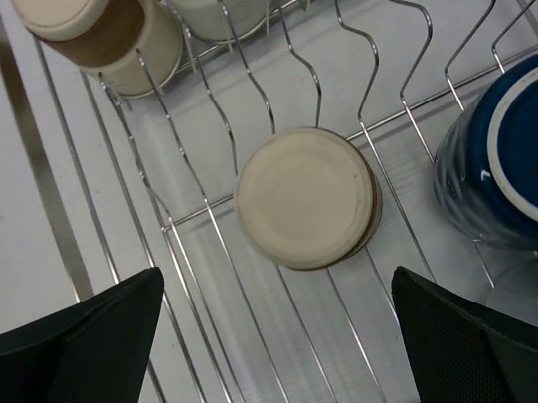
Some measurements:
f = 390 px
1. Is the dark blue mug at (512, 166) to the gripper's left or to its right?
right
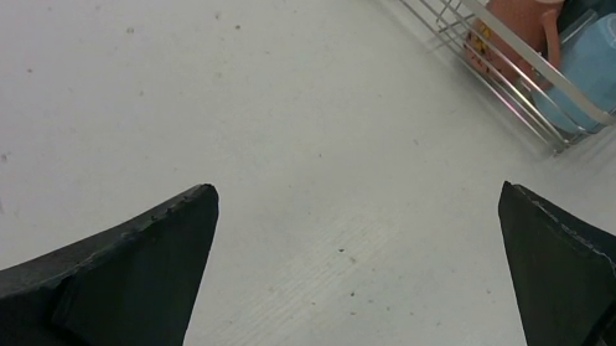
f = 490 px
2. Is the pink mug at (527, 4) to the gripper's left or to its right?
right
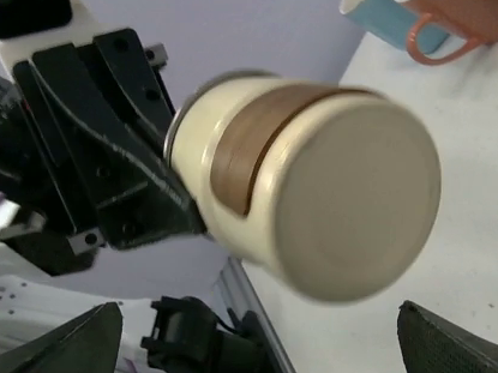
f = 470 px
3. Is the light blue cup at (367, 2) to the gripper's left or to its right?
right
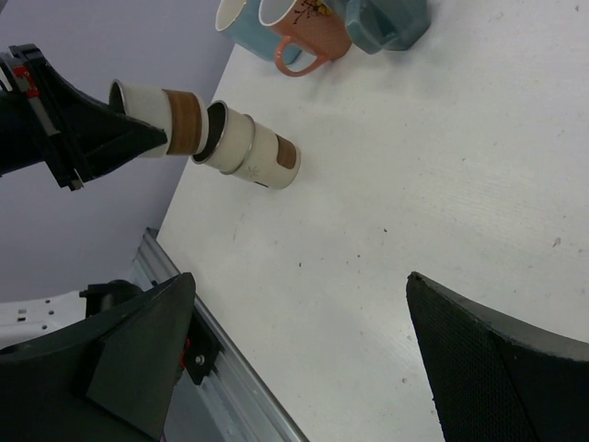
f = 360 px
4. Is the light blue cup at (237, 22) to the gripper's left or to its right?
left
